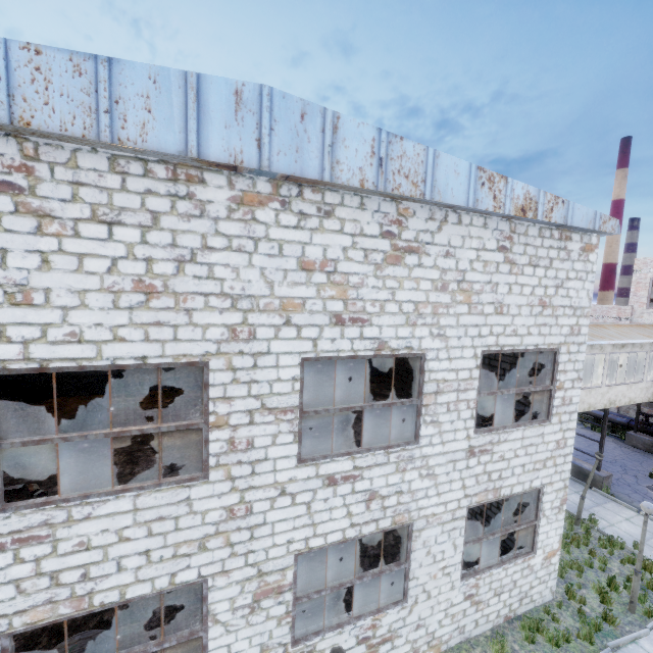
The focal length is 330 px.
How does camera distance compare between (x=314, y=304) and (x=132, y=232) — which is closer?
(x=132, y=232)

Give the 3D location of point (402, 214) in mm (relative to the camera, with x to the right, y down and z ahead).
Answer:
(1527, -2244, 6559)

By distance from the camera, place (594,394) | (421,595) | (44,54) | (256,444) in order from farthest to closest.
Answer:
(594,394), (421,595), (256,444), (44,54)

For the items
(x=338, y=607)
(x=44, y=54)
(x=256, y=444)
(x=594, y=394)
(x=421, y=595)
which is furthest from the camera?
(x=594, y=394)

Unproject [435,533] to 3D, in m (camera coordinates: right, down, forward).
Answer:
(2.63, 5.00, 7.89)

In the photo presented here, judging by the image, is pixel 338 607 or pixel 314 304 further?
pixel 338 607

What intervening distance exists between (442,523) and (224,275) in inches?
301

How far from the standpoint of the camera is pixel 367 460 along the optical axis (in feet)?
22.7

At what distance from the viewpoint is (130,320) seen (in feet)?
16.3

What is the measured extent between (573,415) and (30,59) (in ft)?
44.1

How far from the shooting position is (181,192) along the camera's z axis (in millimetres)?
5043

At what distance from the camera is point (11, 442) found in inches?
182

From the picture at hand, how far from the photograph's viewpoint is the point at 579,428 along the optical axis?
78.6 ft

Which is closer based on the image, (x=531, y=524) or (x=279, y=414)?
(x=279, y=414)

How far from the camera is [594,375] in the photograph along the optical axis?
65.2 feet

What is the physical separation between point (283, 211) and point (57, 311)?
3689mm

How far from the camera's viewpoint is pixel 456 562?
829cm

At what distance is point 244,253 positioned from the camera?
5.50m

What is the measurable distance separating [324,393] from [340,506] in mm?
7640

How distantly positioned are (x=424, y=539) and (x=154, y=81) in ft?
33.6

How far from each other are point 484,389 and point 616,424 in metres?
20.1

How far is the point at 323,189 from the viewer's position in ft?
19.3

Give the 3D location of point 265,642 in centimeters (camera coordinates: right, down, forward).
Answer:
(-121, 628, 649)
